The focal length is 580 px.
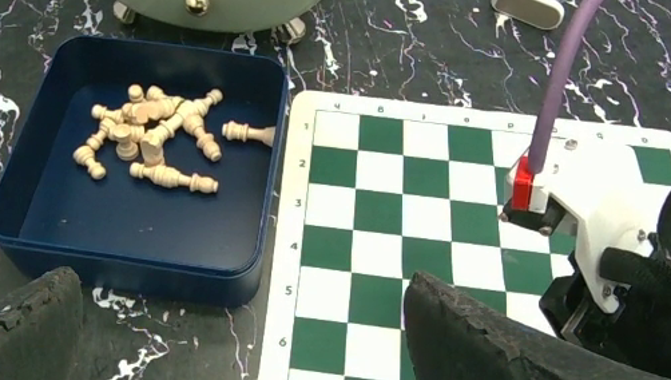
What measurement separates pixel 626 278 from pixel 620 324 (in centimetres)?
2.7

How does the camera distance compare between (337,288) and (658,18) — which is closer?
(337,288)

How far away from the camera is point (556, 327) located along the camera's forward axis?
297 millimetres

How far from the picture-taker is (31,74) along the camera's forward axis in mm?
479

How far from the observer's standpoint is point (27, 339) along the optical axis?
4.08 inches

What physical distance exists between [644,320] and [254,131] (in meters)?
0.292

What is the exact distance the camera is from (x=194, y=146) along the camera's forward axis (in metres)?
0.458

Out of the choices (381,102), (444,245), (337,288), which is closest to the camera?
(337,288)

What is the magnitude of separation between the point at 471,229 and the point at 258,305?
0.172 meters

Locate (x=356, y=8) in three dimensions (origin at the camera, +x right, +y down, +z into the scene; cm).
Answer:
(1.7, -17.3, 57.0)

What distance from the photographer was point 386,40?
552 millimetres

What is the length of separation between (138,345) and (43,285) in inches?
10.98

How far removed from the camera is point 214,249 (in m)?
0.415

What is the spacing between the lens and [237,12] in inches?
19.08

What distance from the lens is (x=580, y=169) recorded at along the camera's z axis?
276 millimetres

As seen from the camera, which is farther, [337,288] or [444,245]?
[444,245]

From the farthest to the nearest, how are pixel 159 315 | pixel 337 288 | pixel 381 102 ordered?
pixel 381 102, pixel 337 288, pixel 159 315

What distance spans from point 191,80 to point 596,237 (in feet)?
1.077

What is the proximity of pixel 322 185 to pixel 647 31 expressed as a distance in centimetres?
36.5

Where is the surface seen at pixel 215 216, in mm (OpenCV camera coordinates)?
(-91, 20, 430)

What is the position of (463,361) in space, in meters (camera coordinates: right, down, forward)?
(0.024, 0.032, 0.112)

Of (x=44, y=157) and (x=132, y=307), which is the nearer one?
(x=132, y=307)

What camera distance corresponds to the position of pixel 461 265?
438mm
